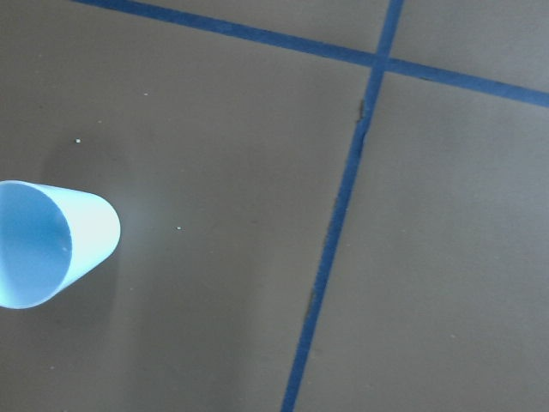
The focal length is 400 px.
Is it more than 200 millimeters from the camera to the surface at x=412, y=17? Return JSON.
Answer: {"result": true}
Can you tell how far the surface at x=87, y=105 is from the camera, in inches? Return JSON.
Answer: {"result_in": 12.3}
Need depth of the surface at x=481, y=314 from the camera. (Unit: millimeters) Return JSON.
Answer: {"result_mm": 303}
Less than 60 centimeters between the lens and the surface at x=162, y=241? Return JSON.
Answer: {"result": true}
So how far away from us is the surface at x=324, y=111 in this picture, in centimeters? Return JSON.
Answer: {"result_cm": 30.1}
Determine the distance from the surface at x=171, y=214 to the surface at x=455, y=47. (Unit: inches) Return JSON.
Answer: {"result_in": 9.8}
